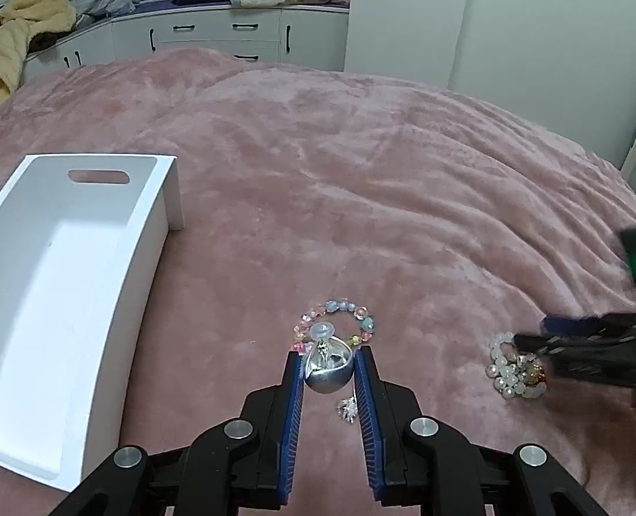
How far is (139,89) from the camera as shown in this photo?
1.837 ft

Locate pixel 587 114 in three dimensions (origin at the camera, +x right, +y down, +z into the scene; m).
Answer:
(1.055, -0.579, 1.044)

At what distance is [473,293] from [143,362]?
31.8cm

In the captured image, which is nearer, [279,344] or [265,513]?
[265,513]

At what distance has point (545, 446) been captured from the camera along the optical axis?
0.23 meters

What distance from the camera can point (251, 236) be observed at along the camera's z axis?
1.242 feet

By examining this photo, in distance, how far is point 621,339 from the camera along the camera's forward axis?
179 mm

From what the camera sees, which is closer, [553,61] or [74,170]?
[74,170]

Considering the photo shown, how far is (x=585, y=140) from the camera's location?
1120 millimetres

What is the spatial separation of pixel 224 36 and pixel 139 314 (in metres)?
1.67

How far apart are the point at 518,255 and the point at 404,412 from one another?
0.35 m

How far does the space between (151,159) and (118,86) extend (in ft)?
1.31

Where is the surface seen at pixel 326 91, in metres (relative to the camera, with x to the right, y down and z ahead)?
(0.015, -0.323, 0.644)

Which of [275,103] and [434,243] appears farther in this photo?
[275,103]

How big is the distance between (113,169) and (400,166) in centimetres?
36.3

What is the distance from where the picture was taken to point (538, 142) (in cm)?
55.7

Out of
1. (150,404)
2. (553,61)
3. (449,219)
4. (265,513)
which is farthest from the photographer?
(553,61)

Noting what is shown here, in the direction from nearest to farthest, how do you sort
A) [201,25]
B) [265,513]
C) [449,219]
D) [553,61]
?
[265,513] < [449,219] < [553,61] < [201,25]

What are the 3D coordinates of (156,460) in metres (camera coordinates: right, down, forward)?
(-0.038, 0.047, 0.068)

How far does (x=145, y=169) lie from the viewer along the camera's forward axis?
316 millimetres

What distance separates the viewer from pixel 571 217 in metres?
0.42

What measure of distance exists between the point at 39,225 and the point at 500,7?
135.2cm

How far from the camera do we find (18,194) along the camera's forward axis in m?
0.27
